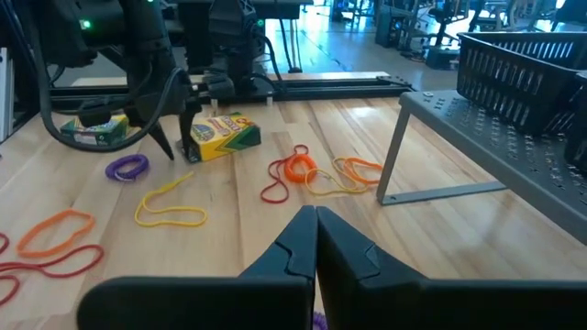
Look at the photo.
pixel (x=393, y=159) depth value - 0.322 m.
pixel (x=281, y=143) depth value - 0.470 m.
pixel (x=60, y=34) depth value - 0.250 m.
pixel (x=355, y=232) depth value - 0.081 m.
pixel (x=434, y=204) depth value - 0.362 m.
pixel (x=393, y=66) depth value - 3.794 m.
